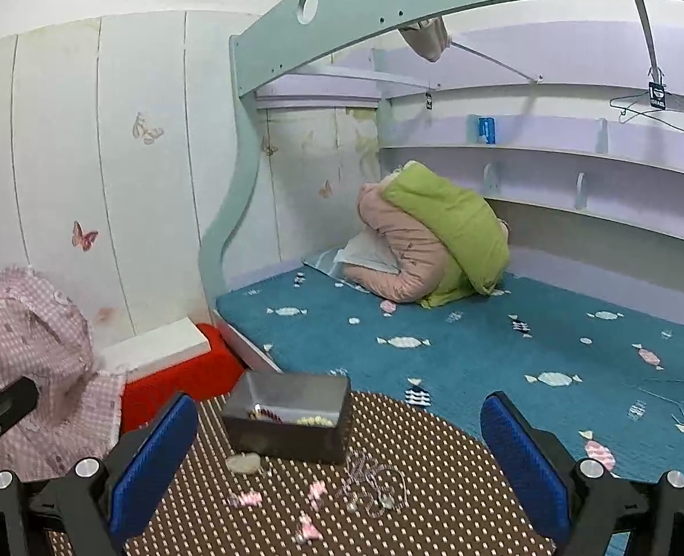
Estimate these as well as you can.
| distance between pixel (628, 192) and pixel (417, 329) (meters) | 1.0 |
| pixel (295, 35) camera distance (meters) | 1.0 |
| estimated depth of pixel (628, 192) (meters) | 1.0 |
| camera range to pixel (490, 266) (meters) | 1.3 |
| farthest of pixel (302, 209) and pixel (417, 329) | pixel (302, 209) |
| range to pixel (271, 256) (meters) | 1.8 |
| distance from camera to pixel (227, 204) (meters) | 1.5 |
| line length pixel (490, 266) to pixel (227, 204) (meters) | 1.2 |
